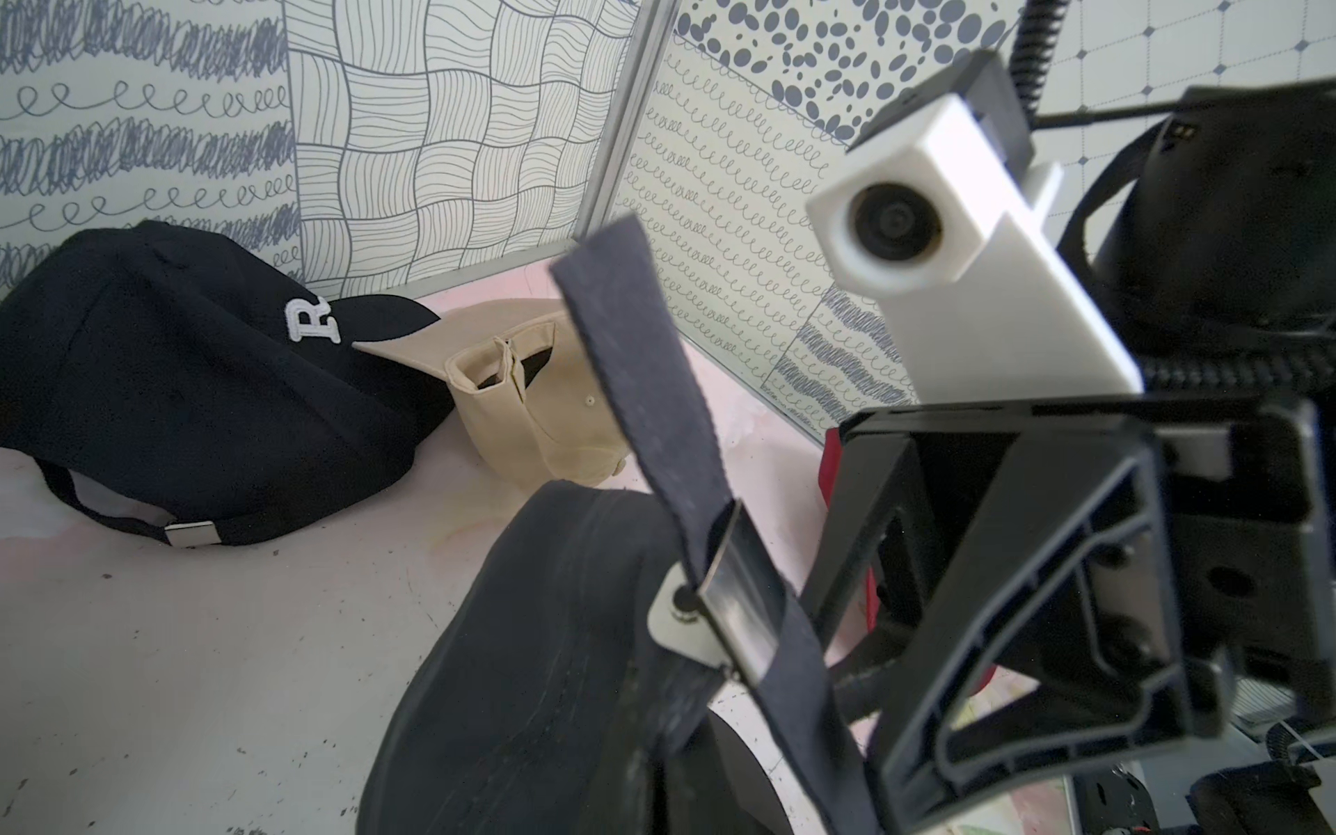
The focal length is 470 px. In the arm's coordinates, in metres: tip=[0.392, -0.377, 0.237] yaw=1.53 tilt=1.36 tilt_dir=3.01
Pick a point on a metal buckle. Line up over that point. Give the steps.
Metal buckle: at (737, 585)
Where the gripper would land: (659, 671)
Offset right in the picture ≈ -0.002 m
Offset up in the picture ≈ -0.002 m
Picture right, in the arm's axes = (cos(yaw), sin(yaw)) = (cos(1.53), sin(1.53)) = (0.041, 0.999)
Picture up, in the arm's axes = (-sin(yaw), cos(yaw)) = (-0.999, 0.041)
Move = offset right × picture right + offset up × picture up = -0.002 × (0.041, 0.999) + (-0.002) × (-0.999, 0.041) = (0.002, -0.002) m
New position = tip + move = (0.392, -0.377) + (0.002, -0.002) = (0.394, -0.379) m
Distance to move = √(0.002² + (-0.002)²) = 0.003 m
Lined up before moving (within 0.02 m)? 0.003 < 0.02, so yes
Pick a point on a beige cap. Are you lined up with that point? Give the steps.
Beige cap: at (521, 390)
Where the gripper would land: (659, 671)
Offset right in the picture ≈ -0.049 m
Offset up in the picture ≈ 0.175 m
Picture right, in the arm's axes = (cos(yaw), sin(yaw)) = (cos(1.53), sin(1.53)) = (0.041, 0.999)
Picture up, in the arm's axes = (-sin(yaw), cos(yaw)) = (-0.999, 0.041)
Move = offset right × picture right + offset up × picture up = -0.049 × (0.041, 0.999) + 0.175 × (-0.999, 0.041) = (-0.177, -0.042) m
New position = tip + move = (0.392, -0.377) + (-0.177, -0.042) = (0.215, -0.419) m
Distance to move = √((-0.177)² + (-0.042)²) = 0.182 m
Lined up (within 0.02 m)? 0.182 ≥ 0.02, so no
